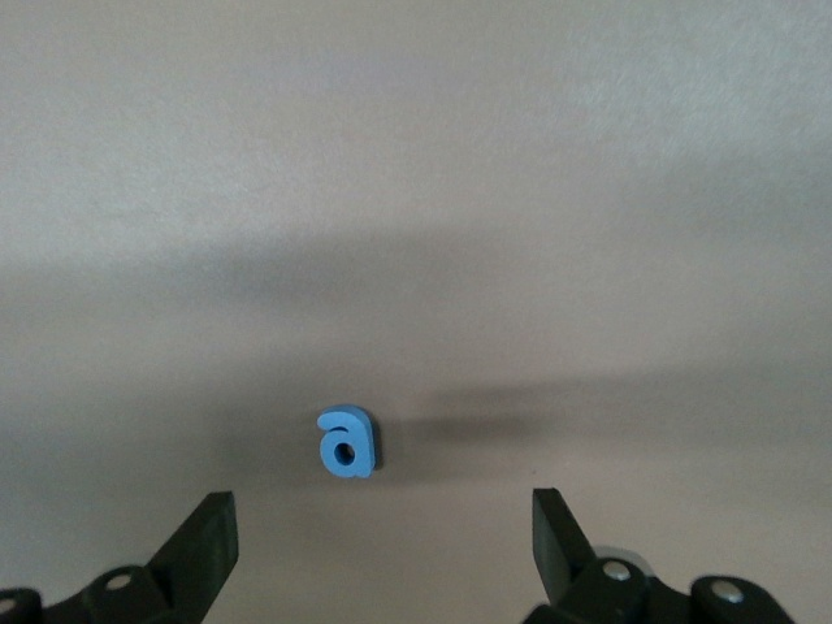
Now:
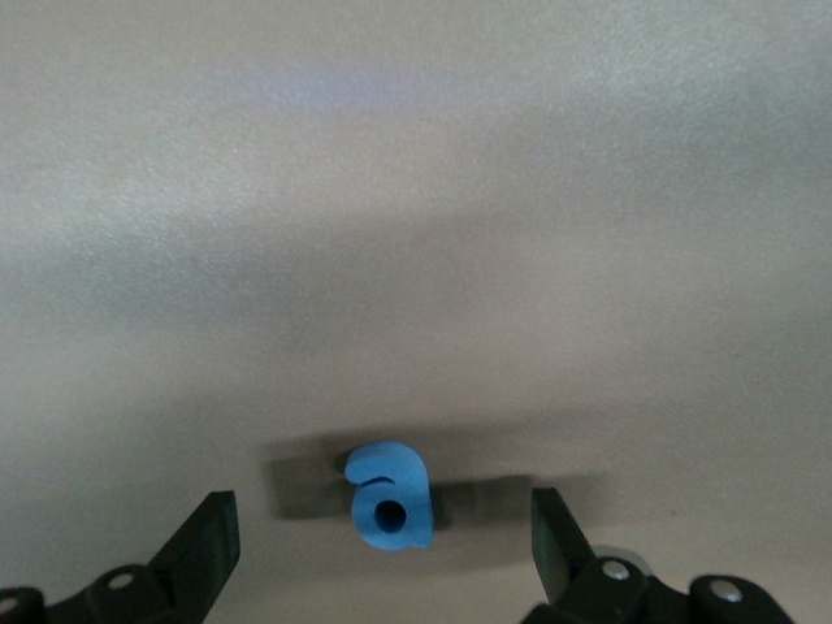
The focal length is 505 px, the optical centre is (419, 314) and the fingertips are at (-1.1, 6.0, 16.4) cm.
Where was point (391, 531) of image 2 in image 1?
[345, 463]
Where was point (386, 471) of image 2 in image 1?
[345, 423]
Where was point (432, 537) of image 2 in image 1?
[371, 470]
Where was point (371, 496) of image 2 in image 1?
[332, 439]
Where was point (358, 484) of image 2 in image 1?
[326, 430]
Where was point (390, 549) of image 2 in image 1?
[343, 476]
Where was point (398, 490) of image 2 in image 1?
[350, 436]
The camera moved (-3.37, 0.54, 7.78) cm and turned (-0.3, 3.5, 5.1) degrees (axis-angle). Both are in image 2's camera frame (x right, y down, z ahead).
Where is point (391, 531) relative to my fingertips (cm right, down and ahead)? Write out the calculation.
Match in image 1: (345, 463)
Lens distortion: small
With the camera's turn undone = (345, 463) rotated by (0.3, -3.5, -5.1) degrees = (327, 469)
Shift in x = 327 - 391 = -64 px
Pixels from centre = 327 - 419 = -92 px
Depth = (focal length * move right - pixels from centre * move ahead) / shift = (505 * (-3.37) - (-92) * 7.78) / (-64) = (-1701.85 - (-715.76)) / (-64) = -986.09 / (-64) = 15.4 cm
Right of the camera = (x - centre x) * depth / focal length = (391 - 419) * 15.4 / 505 = -0.9 cm
Down from the camera = (y - centre y) * depth / focal length = (531 - 314) * 15.4 / 505 = 6.6 cm
From the fingertips = (right, down, depth) - fingertips = (-0.9, 6.6, 15.4) - (-1.1, 6.0, 16.4) = (0.2, 0.6, -1.0) cm
Is that point where the fingertips would close? yes
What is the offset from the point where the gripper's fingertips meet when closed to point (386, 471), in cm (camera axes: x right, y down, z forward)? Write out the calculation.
Match in image 1: (345, 423)
Lens distortion: small
With the camera's turn undone = (345, 423) rotated by (0.3, -3.5, -5.1) degrees = (323, 429)
Shift in x = 323 - 386 = -63 px
Pixels from centre = 323 - 419 = -96 px
Depth = (focal length * move right - pixels from centre * move ahead) / shift = (505 * (-3.37) - (-96) * 7.78) / (-63) = (-1701.85 - (-746.88)) / (-63) = -954.97 / (-63) = 15.2 cm
Right of the camera = (x - centre x) * depth / focal length = (386 - 419) * 15.2 / 505 = -1.0 cm
Down from the camera = (y - centre y) * depth / focal length = (471 - 314) * 15.2 / 505 = 4.7 cm
From the fingertips = (right, down, depth) - fingertips = (-1.0, 4.7, 15.2) - (-1.1, 6.0, 16.4) = (0.1, -1.3, -1.2) cm
Is that point where the fingertips would close? maybe
